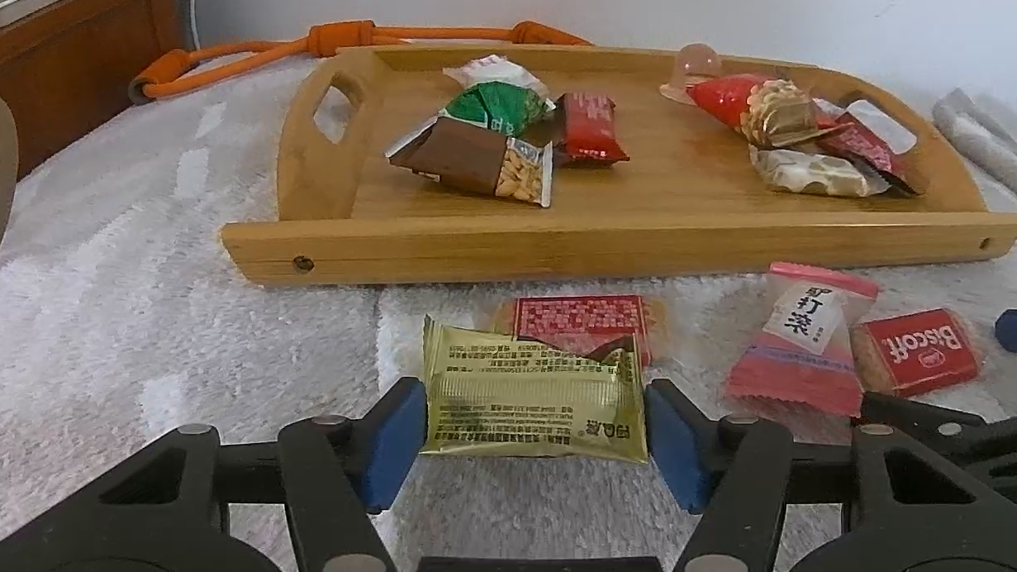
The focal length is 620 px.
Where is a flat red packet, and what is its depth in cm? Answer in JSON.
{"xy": [580, 318], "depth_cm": 21.7}
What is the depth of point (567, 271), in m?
0.233
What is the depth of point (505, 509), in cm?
16.0
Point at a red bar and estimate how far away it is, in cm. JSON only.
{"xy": [588, 126], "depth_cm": 30.7}
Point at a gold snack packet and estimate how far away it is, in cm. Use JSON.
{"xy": [529, 402], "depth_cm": 15.4}
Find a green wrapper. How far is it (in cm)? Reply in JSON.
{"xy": [496, 106], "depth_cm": 31.8}
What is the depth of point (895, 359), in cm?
19.6
